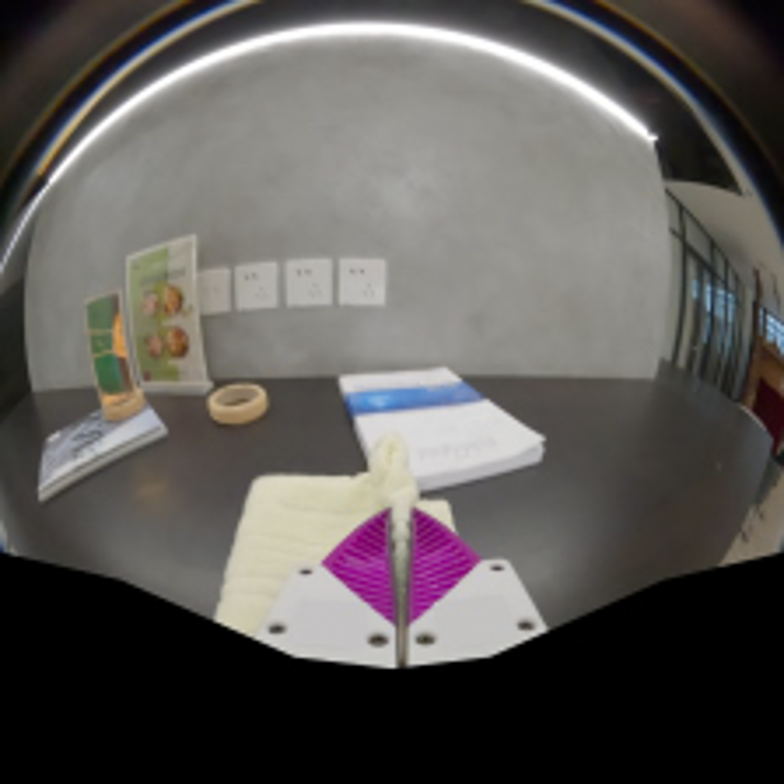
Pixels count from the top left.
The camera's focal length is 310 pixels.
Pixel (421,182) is 0.396 metres above the work surface.
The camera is 0.219 metres above the work surface.
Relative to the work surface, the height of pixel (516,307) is 0.154 metres.
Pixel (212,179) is 0.436 metres above the work surface.
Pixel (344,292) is 0.169 metres above the work surface.
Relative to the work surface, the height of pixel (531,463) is 0.000 metres.
